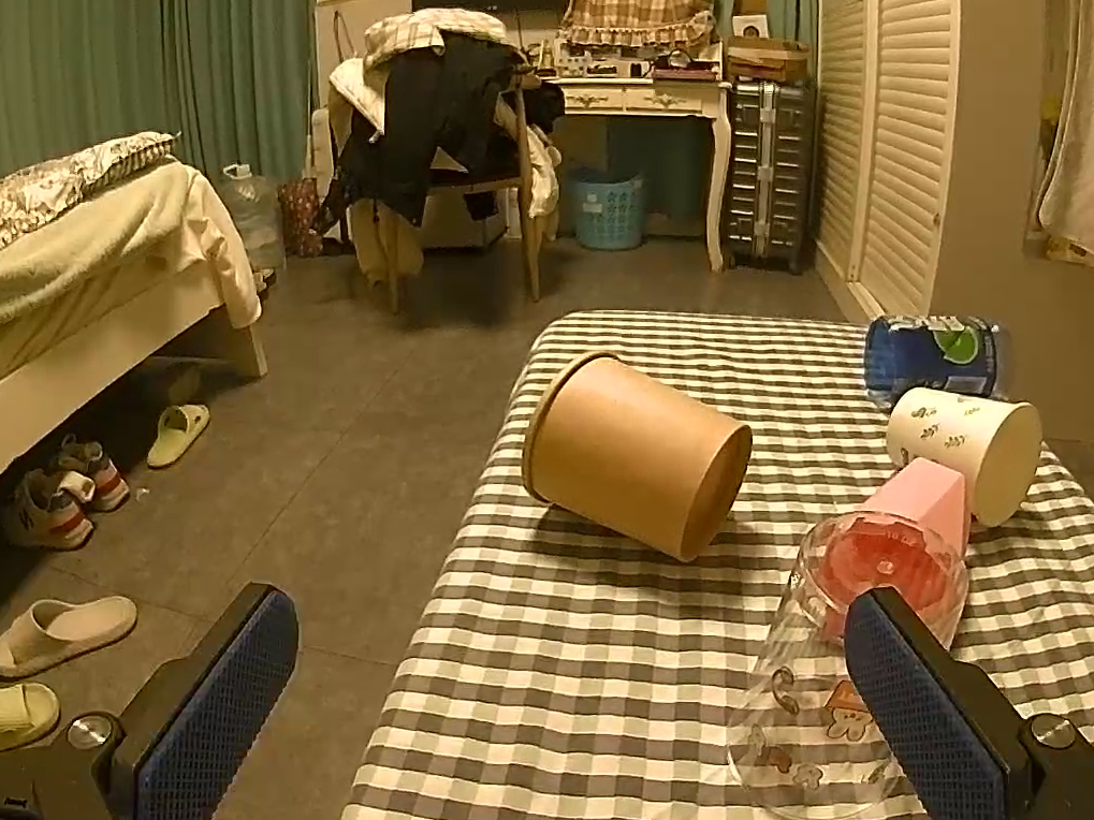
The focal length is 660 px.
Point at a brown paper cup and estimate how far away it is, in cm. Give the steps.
Position in the image: (635, 457)
Edge pixels: (602, 526), (667, 385)
Apparent size = √((667 − 602)² + (526 − 385)²) = 155 px
Real size ≈ 7.2 cm
Depth = focal length × real size / apparent size = 660 × 7.2 / 155 = 30.7 cm
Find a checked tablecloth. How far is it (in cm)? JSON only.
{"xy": [597, 742], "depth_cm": 22.1}
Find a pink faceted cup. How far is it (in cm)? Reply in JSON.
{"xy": [938, 496], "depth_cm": 26.0}
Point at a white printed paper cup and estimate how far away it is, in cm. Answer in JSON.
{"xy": [973, 452], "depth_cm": 29.6}
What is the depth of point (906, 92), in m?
1.379
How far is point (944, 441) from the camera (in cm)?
31.7
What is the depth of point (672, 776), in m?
0.206
